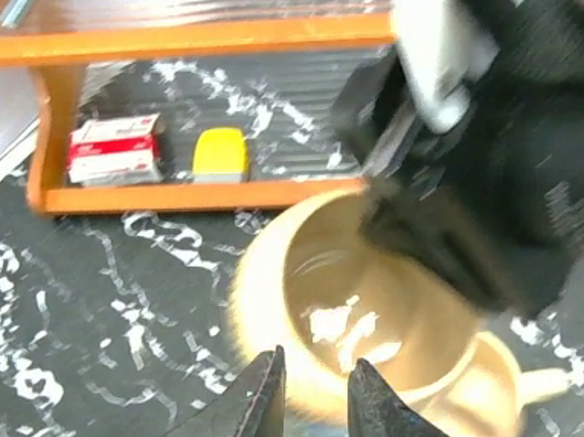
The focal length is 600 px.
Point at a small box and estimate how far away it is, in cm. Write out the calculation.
Pixel: (113, 151)
Edge pixels: (112, 119), (114, 184)
Span in pixels = sqrt((114 - 112)**2 + (184 - 119)**2) = 65 px
True span ~ 5.9 cm
Distance = focal length * true span / span in pixels = 600 * 5.9 / 65 = 54.5 cm
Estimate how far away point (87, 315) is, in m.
0.496
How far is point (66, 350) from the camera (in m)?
0.488
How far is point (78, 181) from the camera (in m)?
0.516
